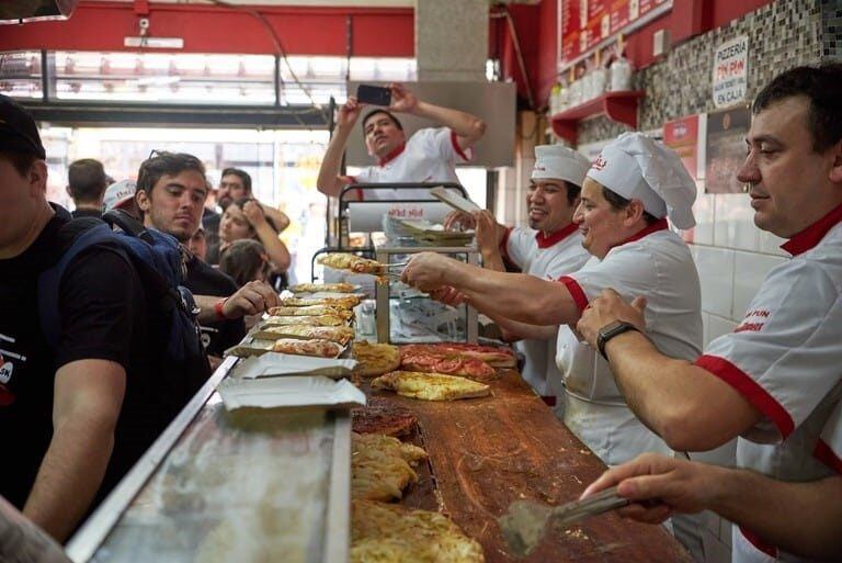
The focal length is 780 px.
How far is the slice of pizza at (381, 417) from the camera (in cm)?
227.9
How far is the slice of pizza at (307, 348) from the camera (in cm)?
192.5
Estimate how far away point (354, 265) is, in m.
3.219
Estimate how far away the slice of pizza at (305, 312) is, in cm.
261.7
